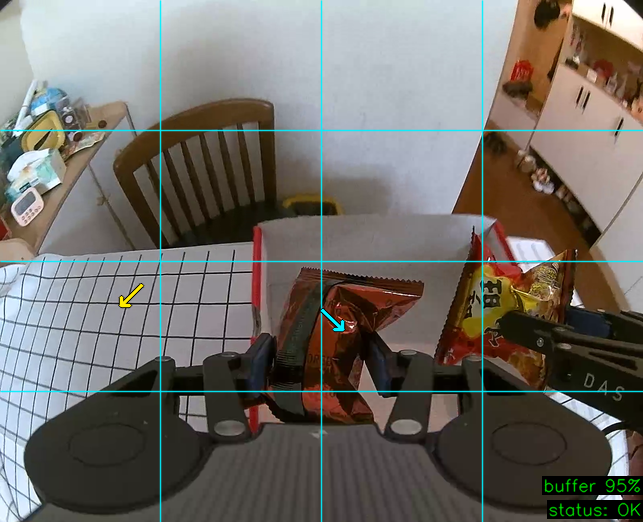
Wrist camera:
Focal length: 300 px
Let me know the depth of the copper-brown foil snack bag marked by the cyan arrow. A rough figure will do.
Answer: Approx. 12 centimeters.
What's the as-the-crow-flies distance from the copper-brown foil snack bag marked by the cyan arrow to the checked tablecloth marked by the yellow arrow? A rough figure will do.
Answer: Approx. 37 centimeters.
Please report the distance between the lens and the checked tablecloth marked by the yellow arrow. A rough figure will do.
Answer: Approx. 35 centimeters.
